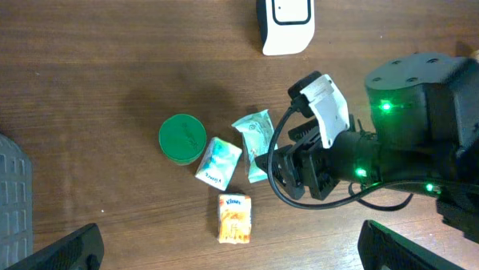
Query: Estimate the distance from the fingertips to the green screw lid. (in inches) Roughly is fine. Answer in a sentence.
Result: I'd put it at 11 inches.
Query: Is the gripper going to be short of the teal packet near (253,125) even after moving 21 inches in the direction it points?
Result: Nope
Query: Determine if the teal packet near (253,125) is positioned left of the end effector.
Result: Nope
